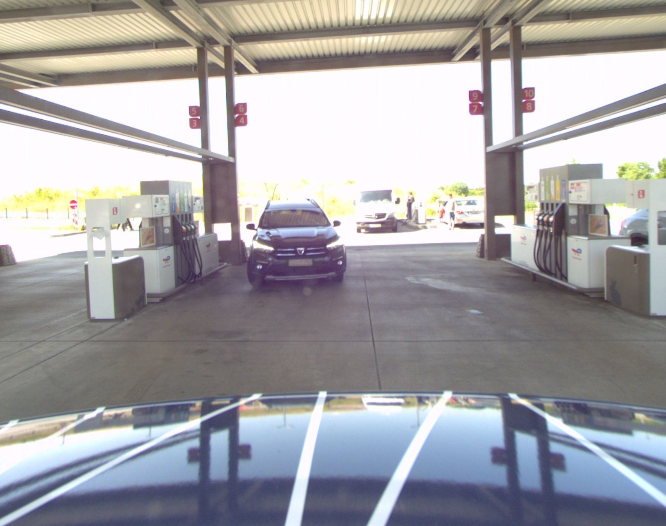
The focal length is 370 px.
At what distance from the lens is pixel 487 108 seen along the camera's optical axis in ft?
27.3

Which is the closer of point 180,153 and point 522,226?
point 180,153

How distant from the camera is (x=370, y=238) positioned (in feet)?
54.3

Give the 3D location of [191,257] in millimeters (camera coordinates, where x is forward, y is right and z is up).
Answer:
(7152, -2734, 129)

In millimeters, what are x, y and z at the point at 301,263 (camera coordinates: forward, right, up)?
(6312, -537, 20)

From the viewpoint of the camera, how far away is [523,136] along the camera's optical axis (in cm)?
840

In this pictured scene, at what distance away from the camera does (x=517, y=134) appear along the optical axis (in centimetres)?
842

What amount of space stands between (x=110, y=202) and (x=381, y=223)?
150ft

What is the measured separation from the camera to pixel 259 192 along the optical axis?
170 feet

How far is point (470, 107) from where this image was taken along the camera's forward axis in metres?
8.38

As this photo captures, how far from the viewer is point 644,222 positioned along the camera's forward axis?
4.41m

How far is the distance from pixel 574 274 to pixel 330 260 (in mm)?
3725

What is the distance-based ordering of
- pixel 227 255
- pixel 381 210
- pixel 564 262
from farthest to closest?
pixel 381 210
pixel 227 255
pixel 564 262

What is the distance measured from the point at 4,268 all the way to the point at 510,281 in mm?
13056

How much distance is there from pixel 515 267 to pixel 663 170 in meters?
37.6

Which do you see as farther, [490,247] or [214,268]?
[490,247]

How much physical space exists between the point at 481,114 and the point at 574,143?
2659 mm

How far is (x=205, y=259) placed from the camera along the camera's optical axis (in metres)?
7.73

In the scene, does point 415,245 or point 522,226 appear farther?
point 415,245

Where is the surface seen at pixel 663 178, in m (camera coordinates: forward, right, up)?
(33.06, 29.58, 7.68)

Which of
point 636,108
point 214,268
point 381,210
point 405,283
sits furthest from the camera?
point 381,210

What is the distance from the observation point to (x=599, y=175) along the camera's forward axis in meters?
5.57

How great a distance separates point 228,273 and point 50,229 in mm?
28465
